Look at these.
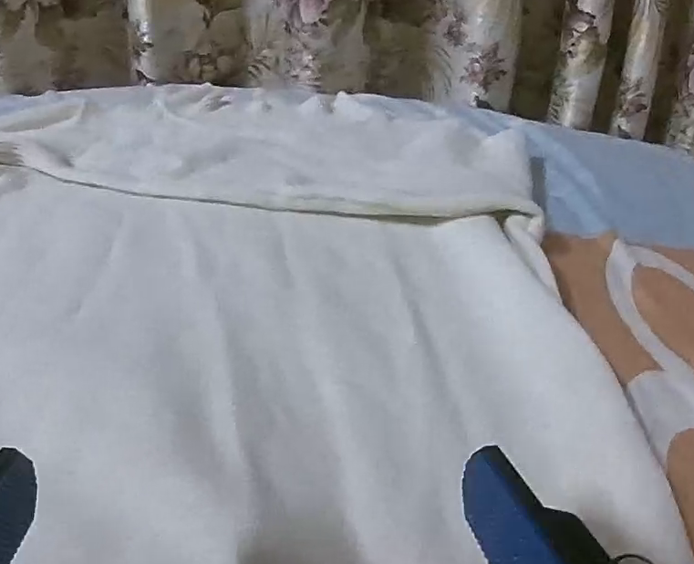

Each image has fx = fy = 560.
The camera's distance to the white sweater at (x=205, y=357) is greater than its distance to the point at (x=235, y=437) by 32 millimeters.
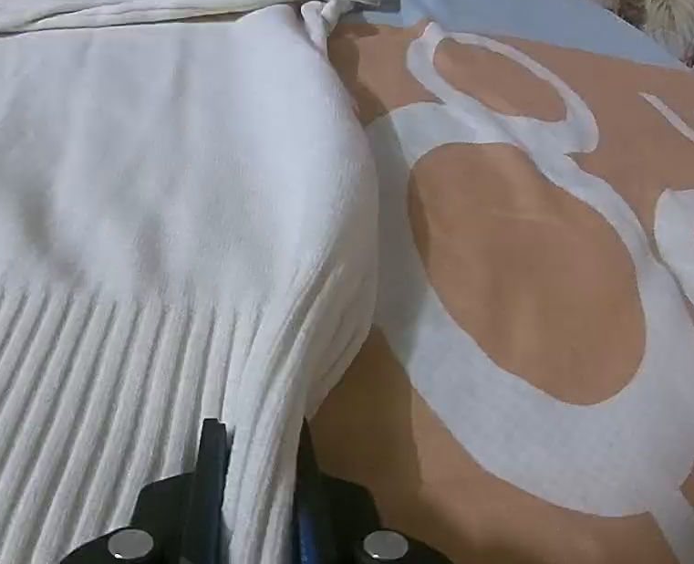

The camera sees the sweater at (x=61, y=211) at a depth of 171 millimeters.
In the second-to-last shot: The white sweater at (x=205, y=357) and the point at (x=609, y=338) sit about 200 millimeters from each other.
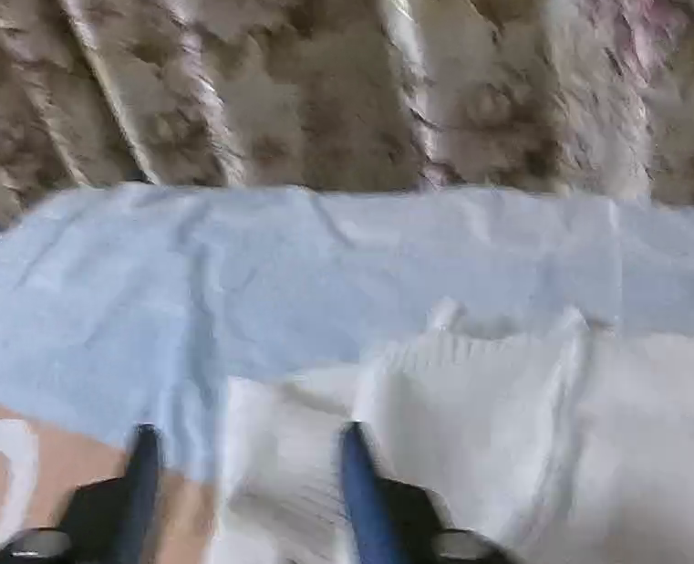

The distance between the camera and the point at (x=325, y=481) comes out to 203 millimeters.
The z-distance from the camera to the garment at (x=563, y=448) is 211 millimeters.
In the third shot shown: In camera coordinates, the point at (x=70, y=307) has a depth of 377 millimeters.
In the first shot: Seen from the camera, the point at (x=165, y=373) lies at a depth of 211 millimeters.
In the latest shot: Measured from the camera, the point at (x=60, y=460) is 277 millimeters away.
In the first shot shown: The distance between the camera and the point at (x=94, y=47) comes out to 723 millimeters.
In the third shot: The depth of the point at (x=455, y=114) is 558 millimeters.
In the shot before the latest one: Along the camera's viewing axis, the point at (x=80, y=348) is 132 millimeters out.
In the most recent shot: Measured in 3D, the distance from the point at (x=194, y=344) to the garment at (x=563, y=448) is 218 millimeters.
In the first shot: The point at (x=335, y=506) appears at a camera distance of 171 millimeters.
